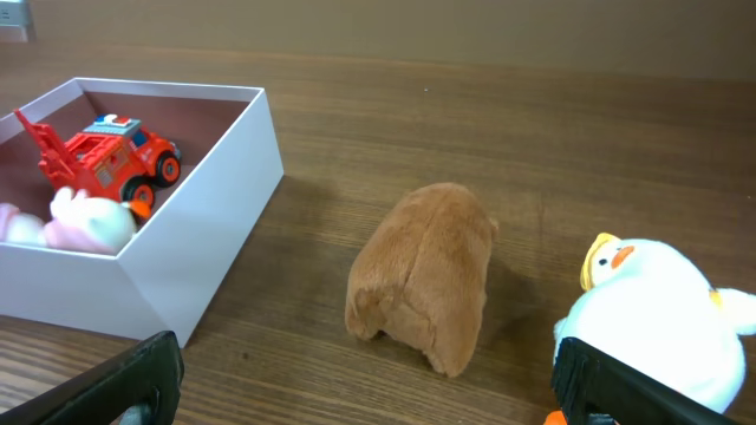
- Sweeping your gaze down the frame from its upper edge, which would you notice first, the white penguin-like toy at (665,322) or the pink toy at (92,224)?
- the pink toy
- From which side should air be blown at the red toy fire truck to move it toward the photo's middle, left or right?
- left
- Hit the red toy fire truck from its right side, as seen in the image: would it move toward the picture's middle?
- no
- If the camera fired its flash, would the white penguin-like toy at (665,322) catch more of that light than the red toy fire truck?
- yes
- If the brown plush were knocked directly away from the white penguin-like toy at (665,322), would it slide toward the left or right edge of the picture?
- left
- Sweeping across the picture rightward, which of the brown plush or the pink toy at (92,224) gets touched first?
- the pink toy
